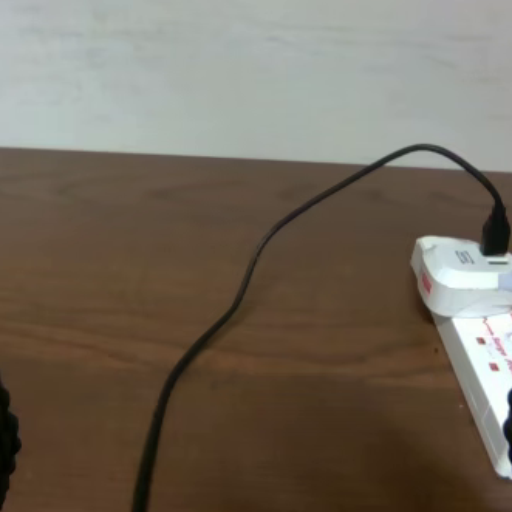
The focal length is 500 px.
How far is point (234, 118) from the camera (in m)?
0.595
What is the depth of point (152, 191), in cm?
53.4
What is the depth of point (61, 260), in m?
0.423
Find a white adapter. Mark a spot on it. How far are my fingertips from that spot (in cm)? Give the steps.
Where the fingertips would meet: at (251, 420), depth ≈ 9.5 cm
White adapter: at (475, 285), depth ≈ 31.9 cm
Ahead = object depth - fingertip depth = 31.9 - 9.5 = 22.4 cm
Right of the fingertips ≈ 14.3 cm
Down from the fingertips ≈ -0.3 cm
Distance = sqrt(ahead^2 + right^2 + down^2) = sqrt(22.4^2 + 14.3^2 + (-0.3)^2) = 26.6 cm
